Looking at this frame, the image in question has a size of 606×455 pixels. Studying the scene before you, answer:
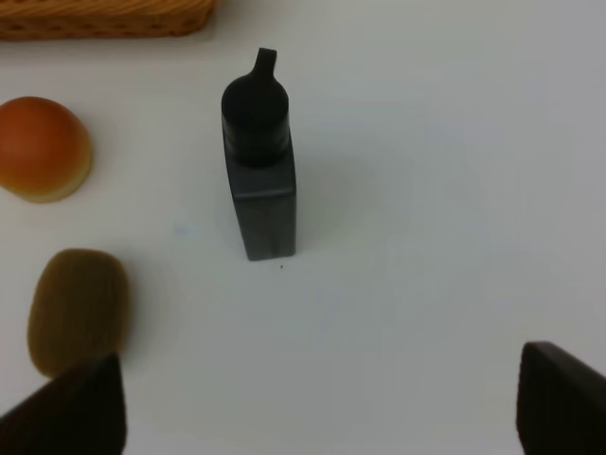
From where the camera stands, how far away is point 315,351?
0.367 m

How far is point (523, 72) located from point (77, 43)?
0.345 m

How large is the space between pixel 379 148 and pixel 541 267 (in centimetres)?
13.9

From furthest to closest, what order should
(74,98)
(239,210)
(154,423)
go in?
(74,98) → (154,423) → (239,210)

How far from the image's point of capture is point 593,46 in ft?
1.527

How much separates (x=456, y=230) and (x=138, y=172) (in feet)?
0.743

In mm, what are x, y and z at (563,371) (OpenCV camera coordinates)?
(42, 23, 95)

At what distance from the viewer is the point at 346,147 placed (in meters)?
0.422

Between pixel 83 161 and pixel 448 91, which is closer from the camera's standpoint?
pixel 83 161

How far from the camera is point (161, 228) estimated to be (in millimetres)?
393

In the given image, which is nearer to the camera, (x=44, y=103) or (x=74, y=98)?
(x=44, y=103)

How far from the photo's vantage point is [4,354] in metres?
0.359

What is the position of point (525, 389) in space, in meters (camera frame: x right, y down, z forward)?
(0.041, 0.030, 0.109)

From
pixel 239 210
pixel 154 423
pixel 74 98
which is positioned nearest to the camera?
pixel 239 210

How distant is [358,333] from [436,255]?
0.252 ft

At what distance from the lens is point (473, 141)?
1.405 ft

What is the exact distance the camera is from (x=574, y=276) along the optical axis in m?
0.393

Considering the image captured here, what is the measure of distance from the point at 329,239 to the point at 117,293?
0.141m

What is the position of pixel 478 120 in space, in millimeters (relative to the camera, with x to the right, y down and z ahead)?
(130, -81, 435)

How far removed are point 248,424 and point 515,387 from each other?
166 millimetres

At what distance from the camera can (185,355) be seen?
0.363 meters

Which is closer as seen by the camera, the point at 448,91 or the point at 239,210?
the point at 239,210

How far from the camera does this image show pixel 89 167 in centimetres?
40.3
